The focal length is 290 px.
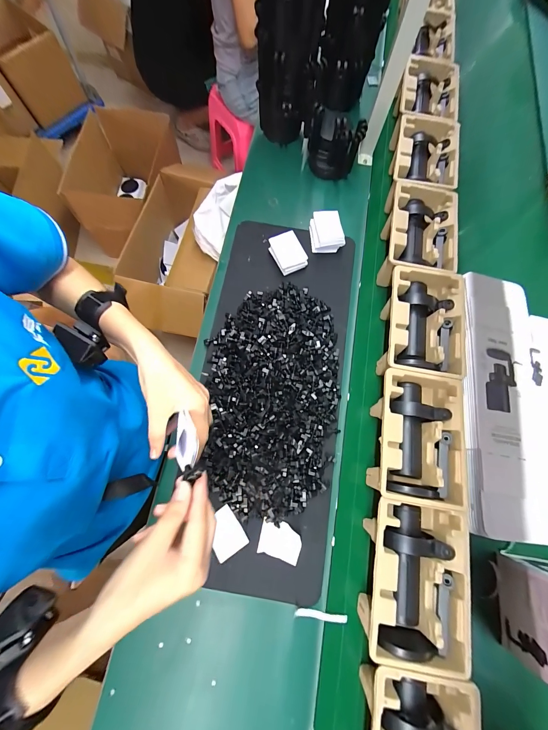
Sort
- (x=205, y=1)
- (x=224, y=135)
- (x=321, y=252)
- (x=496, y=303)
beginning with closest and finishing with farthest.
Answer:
(x=496, y=303)
(x=321, y=252)
(x=205, y=1)
(x=224, y=135)

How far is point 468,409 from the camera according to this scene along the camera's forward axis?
524 mm

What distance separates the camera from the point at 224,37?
1026 mm

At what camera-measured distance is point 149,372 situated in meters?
0.32

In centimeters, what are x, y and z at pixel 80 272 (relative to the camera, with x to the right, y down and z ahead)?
(-23.6, -11.3, 35.2)

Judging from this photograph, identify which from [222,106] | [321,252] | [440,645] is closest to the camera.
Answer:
[440,645]

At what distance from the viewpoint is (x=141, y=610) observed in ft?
0.75

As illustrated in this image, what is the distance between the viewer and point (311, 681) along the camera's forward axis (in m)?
0.47

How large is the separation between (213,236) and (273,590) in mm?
1093

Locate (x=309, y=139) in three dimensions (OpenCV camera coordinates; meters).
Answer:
(0.095, -0.609, 0.777)

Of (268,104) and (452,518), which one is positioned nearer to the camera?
(452,518)

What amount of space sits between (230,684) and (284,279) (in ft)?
2.58

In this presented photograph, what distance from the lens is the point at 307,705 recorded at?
0.47 m

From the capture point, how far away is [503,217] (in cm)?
111.7

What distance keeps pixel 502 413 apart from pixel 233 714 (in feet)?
2.25

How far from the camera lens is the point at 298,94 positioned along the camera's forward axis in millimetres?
753

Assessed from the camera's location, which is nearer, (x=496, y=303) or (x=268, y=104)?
(x=496, y=303)

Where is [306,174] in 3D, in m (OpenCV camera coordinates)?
(0.095, -0.550, 0.832)

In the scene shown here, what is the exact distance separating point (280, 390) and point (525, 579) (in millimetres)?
530

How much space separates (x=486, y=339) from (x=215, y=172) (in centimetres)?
150.8

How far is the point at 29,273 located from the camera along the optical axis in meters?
0.29

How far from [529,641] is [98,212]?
1953 millimetres
